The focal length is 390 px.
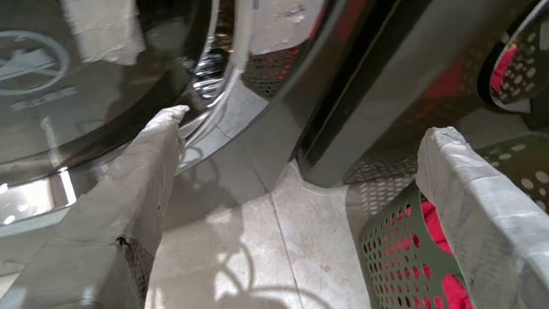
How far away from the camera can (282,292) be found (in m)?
0.715

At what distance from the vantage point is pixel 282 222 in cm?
75.9

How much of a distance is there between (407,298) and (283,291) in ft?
0.771

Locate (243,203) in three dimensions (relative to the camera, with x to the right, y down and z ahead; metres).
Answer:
(-0.060, 0.091, 0.737)

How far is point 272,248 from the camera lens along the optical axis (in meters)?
0.739

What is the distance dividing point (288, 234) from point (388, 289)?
20.4cm

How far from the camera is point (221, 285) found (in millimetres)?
704

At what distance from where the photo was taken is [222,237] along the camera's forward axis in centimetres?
73.3

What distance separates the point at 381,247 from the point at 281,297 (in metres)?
0.205

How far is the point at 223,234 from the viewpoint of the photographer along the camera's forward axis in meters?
0.736

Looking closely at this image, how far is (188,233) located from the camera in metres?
0.727

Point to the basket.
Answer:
(392,245)

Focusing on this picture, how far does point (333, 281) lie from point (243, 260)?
17.1cm

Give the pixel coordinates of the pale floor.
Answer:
(241, 257)

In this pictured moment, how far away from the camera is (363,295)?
0.729 m

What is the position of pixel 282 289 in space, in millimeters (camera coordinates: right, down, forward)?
(14, 245, 717)
